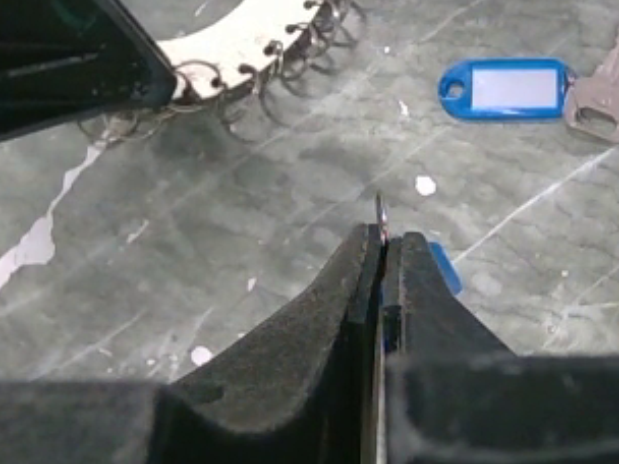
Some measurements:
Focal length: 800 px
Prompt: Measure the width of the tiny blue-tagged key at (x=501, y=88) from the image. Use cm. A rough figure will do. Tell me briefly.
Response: About 2 centimetres, judging by the image.

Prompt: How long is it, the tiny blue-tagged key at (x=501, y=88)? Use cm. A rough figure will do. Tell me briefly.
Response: It's 4 centimetres long.

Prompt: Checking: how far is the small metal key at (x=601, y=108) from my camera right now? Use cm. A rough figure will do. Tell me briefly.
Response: I'd say 27 centimetres.

